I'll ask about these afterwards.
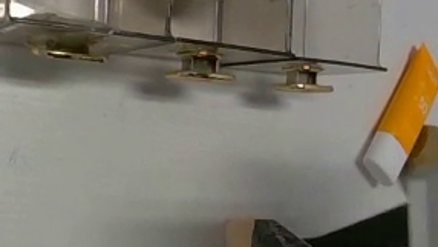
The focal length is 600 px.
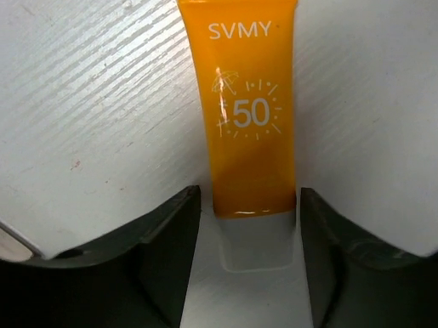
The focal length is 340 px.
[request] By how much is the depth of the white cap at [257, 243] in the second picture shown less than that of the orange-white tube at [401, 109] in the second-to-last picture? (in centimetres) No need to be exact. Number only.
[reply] 32
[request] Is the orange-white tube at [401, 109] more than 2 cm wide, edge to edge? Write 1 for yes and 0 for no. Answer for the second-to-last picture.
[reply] 1
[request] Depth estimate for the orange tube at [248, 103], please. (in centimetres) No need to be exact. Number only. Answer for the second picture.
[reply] 13
